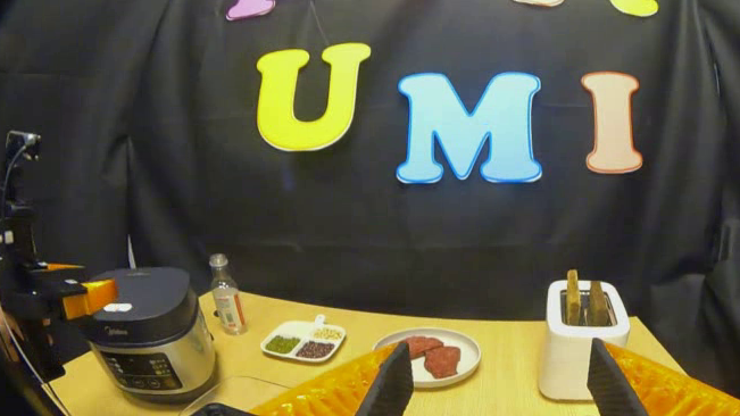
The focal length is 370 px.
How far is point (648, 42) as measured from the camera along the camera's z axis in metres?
0.760

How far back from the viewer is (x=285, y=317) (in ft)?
2.893

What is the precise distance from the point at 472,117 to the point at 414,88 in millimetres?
180

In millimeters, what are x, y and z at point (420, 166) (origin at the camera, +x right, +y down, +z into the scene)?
(128, -121, 931)

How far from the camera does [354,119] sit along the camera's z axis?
957mm

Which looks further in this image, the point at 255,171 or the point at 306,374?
the point at 255,171

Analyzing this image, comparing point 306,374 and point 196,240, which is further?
point 196,240

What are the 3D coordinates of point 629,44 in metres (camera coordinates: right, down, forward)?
(0.725, -0.569, 0.777)

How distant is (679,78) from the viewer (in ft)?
2.374

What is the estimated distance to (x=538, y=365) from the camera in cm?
55.5

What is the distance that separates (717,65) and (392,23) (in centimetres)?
100.0

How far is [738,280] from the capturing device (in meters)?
0.545

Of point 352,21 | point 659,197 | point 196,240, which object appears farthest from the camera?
point 196,240

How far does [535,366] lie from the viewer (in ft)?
1.815

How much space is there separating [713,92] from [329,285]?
4.258 ft

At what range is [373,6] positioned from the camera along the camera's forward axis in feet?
3.058

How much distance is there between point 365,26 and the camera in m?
0.939

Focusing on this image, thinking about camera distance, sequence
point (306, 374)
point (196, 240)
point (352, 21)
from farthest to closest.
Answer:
point (196, 240), point (352, 21), point (306, 374)

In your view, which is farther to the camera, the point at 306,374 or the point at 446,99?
the point at 446,99

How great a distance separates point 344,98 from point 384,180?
0.271 meters

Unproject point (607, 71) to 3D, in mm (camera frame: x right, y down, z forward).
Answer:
(641, -453, 801)

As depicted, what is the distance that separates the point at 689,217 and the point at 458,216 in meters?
0.663

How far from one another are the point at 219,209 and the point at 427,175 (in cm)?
64.3
